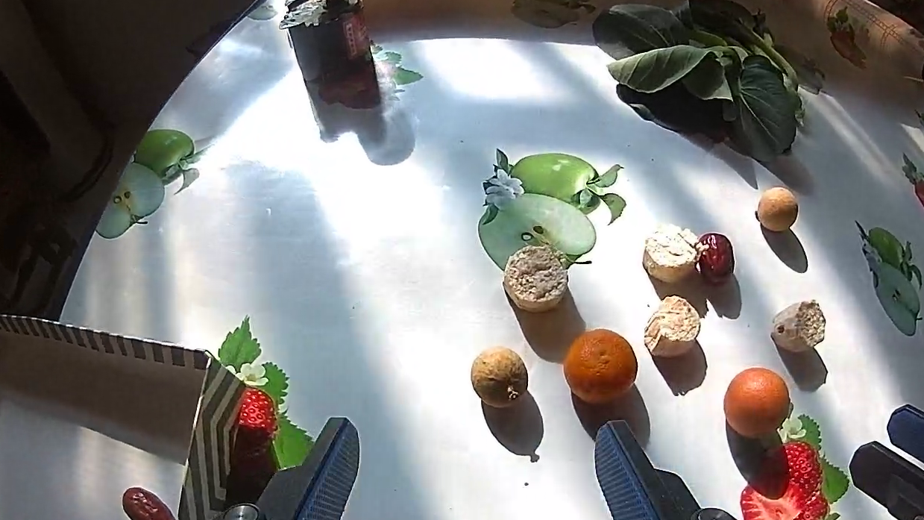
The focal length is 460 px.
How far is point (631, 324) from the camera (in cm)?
21.3
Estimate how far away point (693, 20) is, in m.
0.35
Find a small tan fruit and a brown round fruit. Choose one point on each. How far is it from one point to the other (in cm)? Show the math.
Small tan fruit: at (500, 371), depth ≈ 18.0 cm
Brown round fruit: at (599, 365), depth ≈ 18.0 cm
Difference in the image plane ≈ 4.0 cm
Depth difference = 18.0 - 18.0 = 0.0 cm
Straight-line distance = sqrt(difference in the image plane^2 + depth difference^2) = sqrt(4.0^2 + 0.0^2) = 4.0 cm
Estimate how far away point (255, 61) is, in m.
0.30
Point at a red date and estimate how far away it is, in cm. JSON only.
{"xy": [147, 509], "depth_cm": 14.4}
